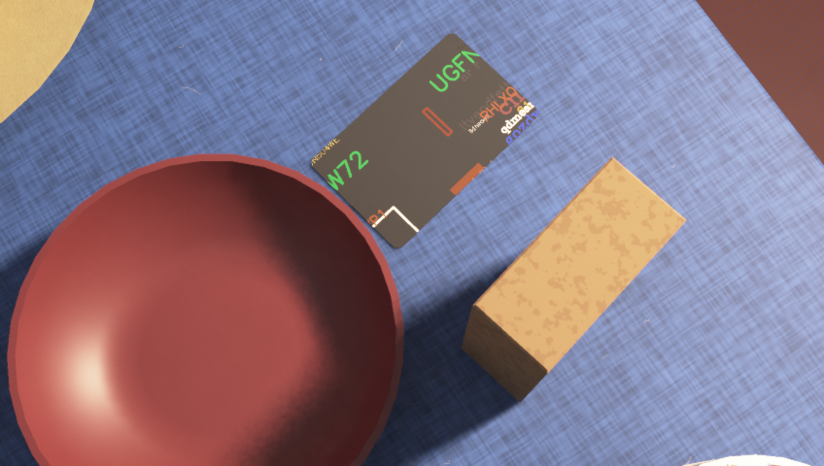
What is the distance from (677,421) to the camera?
43.3 centimetres

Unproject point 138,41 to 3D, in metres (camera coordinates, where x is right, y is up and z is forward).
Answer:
(-0.119, 0.084, 0.475)

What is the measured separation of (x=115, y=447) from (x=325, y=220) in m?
0.119

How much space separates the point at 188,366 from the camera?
436mm

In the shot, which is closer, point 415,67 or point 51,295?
point 51,295

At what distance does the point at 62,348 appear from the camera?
0.425 m

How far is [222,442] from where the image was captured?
1.405ft

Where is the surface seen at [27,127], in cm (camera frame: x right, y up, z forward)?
(-16.4, 4.5, 46.6)

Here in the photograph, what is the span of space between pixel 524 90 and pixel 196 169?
0.143 meters

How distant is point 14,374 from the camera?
0.407 m

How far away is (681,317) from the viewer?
0.444 m

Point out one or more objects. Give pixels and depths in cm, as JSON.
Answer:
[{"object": "bowl", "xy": [207, 324], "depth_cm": 44.0}, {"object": "card", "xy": [425, 140], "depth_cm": 46.3}]

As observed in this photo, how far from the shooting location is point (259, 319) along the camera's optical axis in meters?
0.440

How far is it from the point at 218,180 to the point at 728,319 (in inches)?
8.40

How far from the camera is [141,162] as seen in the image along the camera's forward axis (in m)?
0.462

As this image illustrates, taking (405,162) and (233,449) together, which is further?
(405,162)

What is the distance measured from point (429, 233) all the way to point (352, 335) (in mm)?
56
